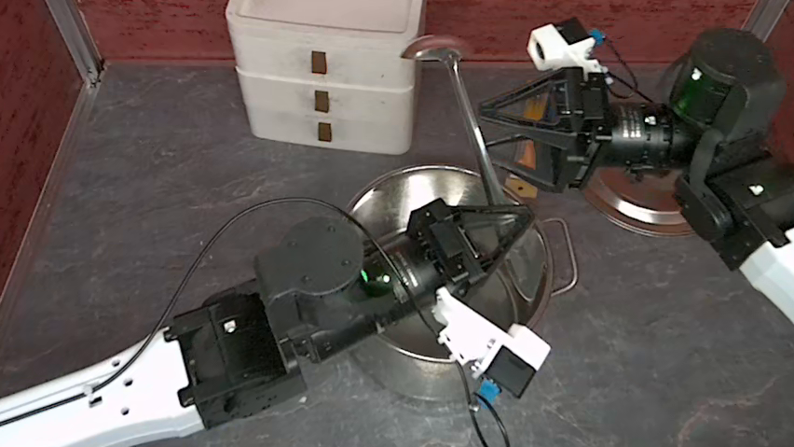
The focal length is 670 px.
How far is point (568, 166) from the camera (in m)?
0.56
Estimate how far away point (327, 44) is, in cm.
93.4
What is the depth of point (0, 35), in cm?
98.6
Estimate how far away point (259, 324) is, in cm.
48.8
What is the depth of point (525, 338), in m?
0.49
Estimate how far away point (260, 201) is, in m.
1.05
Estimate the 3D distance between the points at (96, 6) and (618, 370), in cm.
100.8
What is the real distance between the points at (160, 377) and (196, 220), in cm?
59.2
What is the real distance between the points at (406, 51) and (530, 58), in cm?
11.7
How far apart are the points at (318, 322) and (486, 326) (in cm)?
12.9
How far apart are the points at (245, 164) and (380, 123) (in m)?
0.23
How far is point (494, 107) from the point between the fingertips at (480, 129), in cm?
3.7
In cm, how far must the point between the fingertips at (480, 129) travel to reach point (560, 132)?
8.0
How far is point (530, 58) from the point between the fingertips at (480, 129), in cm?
10.2
